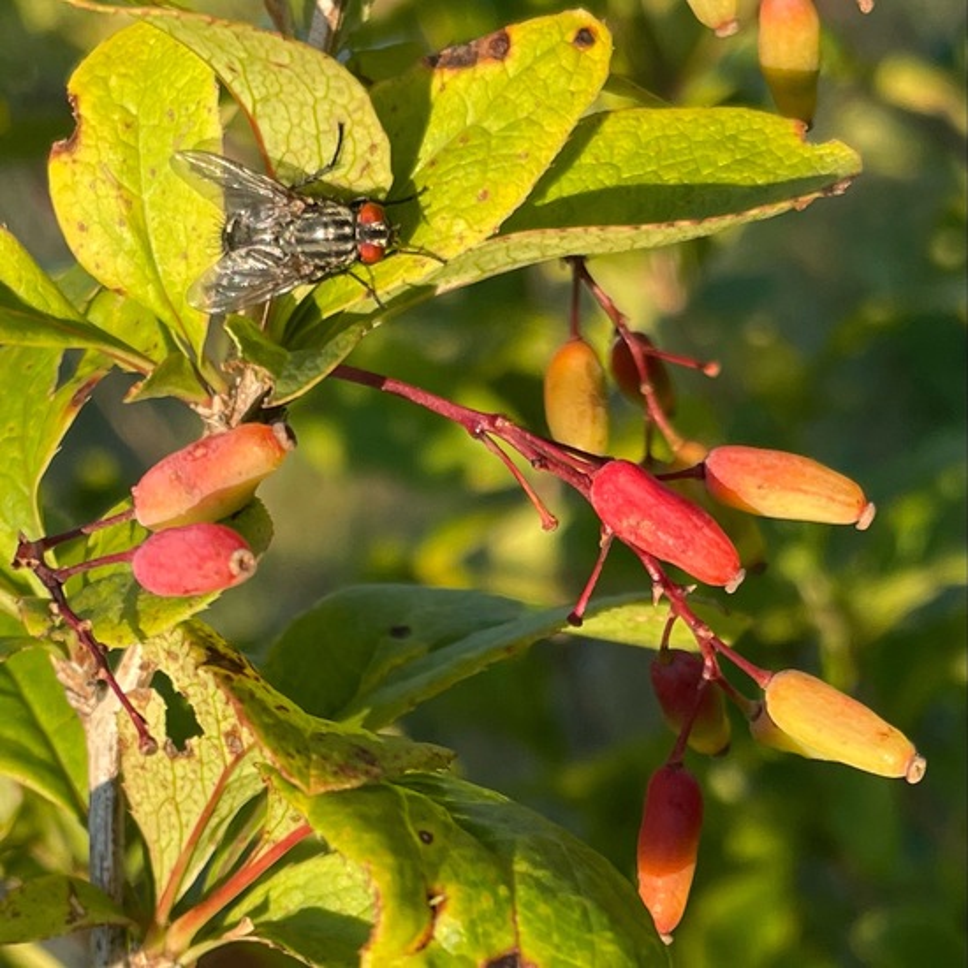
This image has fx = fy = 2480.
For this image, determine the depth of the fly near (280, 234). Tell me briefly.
Looks like 14.9 centimeters.
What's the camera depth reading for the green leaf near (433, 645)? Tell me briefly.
About 17.1 centimeters.
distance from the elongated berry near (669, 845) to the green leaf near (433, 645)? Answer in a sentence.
It's about 2.7 centimeters.
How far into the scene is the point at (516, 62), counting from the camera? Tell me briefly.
Approximately 14.5 centimeters.
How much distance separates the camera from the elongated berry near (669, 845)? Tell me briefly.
Looks like 15.1 centimeters.
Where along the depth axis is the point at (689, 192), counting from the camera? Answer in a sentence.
I'd say 14.6 centimeters.
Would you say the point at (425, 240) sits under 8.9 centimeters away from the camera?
no
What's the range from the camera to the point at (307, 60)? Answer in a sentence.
I'd estimate 13.9 centimeters.
